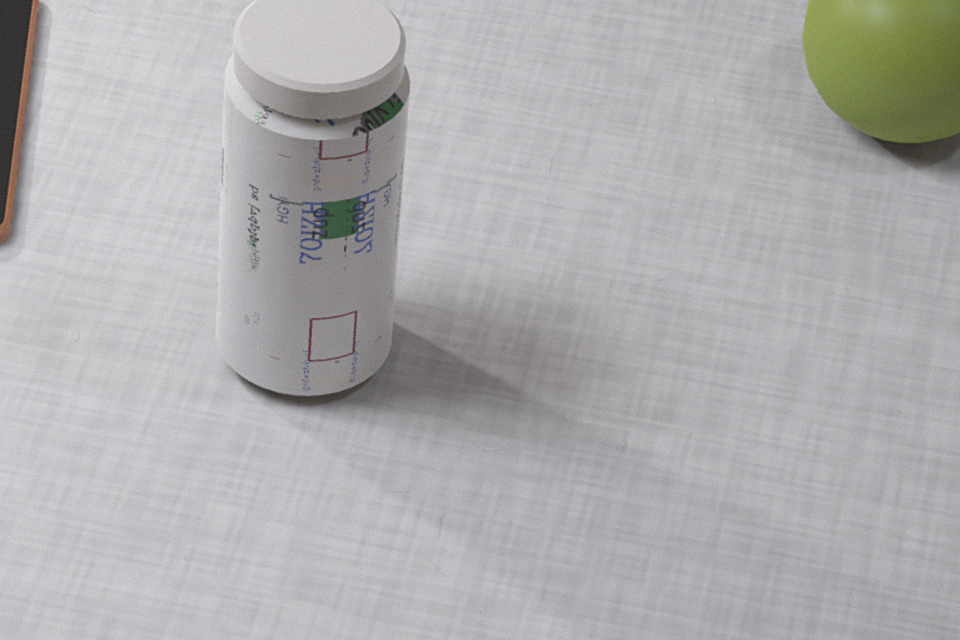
what depth is the spot at (234,278) at
(in m)
1.33 m
What's the range from the camera to the jar @ (311,192)? (in m)
1.29 m
What's the depth to the spot at (366,234)? (in m)
1.31 m
Quick sanity check: the spot at (695,207) more than 1 m out from the camera?
yes
Camera-wise, the spot at (344,159) or the spot at (11,52), which is closer?
the spot at (344,159)
